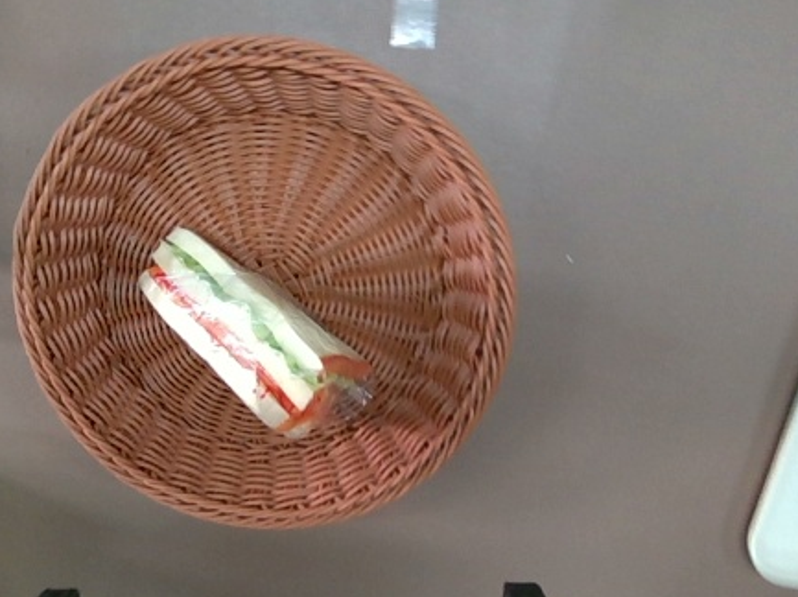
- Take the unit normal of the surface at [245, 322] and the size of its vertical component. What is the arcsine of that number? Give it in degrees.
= 47
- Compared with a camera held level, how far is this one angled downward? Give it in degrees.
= 78
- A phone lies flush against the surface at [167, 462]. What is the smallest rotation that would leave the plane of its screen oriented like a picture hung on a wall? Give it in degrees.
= 30
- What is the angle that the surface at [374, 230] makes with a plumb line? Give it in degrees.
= 87
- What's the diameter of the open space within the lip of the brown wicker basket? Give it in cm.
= 27.4
